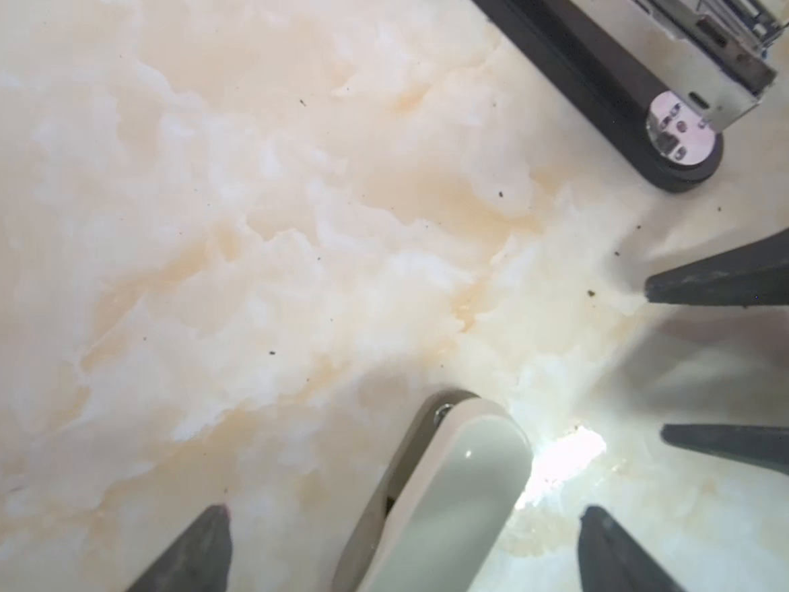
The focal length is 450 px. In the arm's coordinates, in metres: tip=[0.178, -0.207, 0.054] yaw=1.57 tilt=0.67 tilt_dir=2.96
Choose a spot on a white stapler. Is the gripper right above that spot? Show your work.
White stapler: at (436, 528)
Going straight down, the gripper lands at: (385, 508)
Gap right in the image ≈ 0.011 m
Gap up in the image ≈ -0.003 m
Image right, in the arm's axes = (cos(yaw), sin(yaw)) = (cos(1.57), sin(1.57)) = (0.001, 1.000)
Image up, in the arm's axes = (-sin(yaw), cos(yaw)) = (-1.000, 0.001)
Move = gap right × image right + gap up × image up = 0.011 × (0.001, 1.000) + (-0.003) × (-1.000, 0.001) = (0.003, 0.011) m
Target = tip + move = (0.178, -0.207) + (0.003, 0.011) = (0.181, -0.196) m
Length of the move = √(0.003² + 0.011²) = 0.011 m
Lined up (within 0.02 m)? 0.011 < 0.02, so yes
